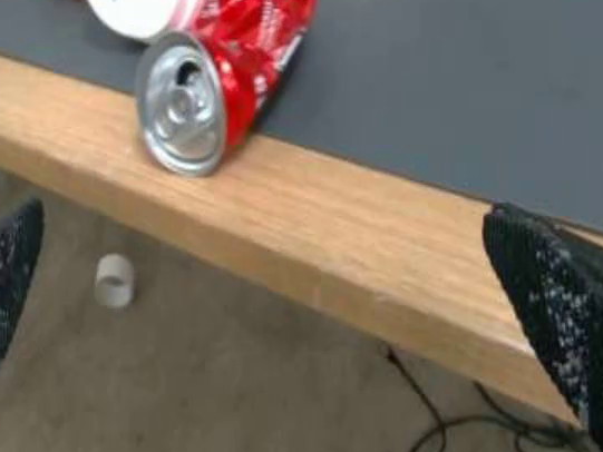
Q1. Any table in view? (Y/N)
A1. Y

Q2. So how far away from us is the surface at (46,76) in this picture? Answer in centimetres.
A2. 32.2 centimetres

